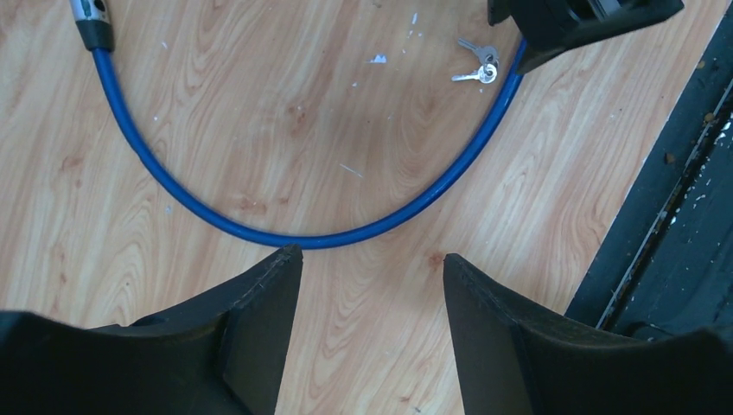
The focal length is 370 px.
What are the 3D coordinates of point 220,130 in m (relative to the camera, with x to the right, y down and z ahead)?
(-0.135, -0.072, 0.329)

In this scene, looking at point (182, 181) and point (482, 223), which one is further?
point (182, 181)

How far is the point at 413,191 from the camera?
0.314 m

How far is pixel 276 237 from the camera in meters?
0.325

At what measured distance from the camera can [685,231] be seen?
0.291 metres

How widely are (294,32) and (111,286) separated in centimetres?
29.6

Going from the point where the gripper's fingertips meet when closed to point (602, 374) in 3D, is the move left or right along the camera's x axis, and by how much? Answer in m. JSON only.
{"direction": "right", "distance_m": 0.031}

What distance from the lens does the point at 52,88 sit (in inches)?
13.60

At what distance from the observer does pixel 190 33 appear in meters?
0.323

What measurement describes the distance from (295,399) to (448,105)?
298mm

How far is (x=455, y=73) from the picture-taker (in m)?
0.299

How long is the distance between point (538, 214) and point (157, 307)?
0.357 meters

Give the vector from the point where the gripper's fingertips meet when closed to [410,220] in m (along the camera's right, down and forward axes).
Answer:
(0.032, -0.011, 0.167)

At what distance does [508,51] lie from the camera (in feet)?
0.962

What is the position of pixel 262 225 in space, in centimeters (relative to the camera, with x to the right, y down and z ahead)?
(-9.9, 1.2, 33.3)

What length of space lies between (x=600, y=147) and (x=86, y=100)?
451 mm

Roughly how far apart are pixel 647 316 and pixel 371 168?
257 mm

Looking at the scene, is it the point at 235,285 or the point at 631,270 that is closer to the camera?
the point at 235,285

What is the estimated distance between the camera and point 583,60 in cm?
28.6

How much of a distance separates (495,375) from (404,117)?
25.2 cm

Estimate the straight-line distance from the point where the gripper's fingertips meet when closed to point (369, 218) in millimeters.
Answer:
172

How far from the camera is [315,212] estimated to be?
0.326 metres

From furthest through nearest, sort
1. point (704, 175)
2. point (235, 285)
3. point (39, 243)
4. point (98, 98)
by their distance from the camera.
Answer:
point (39, 243) > point (98, 98) > point (704, 175) > point (235, 285)

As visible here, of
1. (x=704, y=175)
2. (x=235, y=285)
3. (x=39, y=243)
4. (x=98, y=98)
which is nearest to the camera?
(x=235, y=285)

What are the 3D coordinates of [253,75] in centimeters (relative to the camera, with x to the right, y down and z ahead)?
(-10.3, -11.7, 32.0)

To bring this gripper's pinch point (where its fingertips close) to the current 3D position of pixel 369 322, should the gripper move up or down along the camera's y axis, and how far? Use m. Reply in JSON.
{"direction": "down", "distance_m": 0.080}

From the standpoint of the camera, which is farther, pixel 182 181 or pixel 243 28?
pixel 182 181
